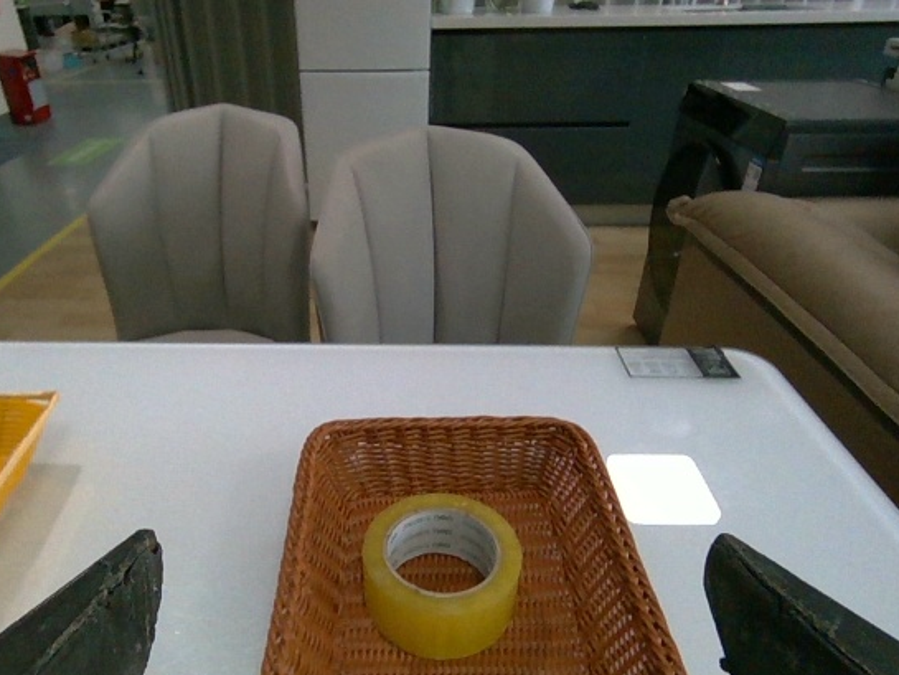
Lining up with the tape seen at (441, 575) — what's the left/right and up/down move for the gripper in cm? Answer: right 3.9 cm and down 29.8 cm
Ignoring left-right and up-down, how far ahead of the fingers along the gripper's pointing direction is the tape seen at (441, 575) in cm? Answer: about 29.6 cm
